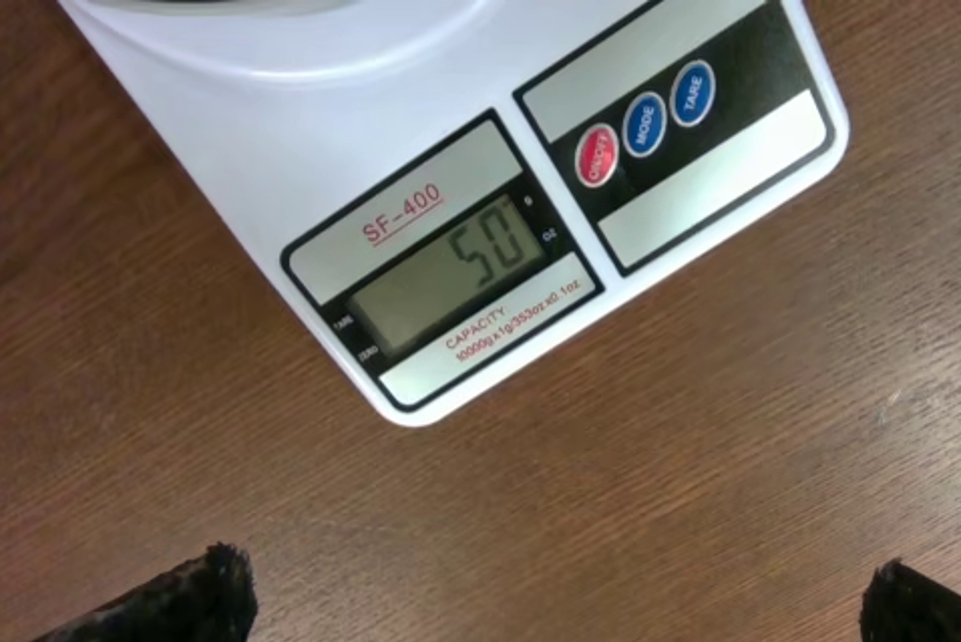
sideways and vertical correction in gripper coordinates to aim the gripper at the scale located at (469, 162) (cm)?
left by 2.5 cm; up by 4.5 cm
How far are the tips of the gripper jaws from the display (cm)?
around 10.4 cm
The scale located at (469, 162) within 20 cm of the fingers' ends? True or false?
true
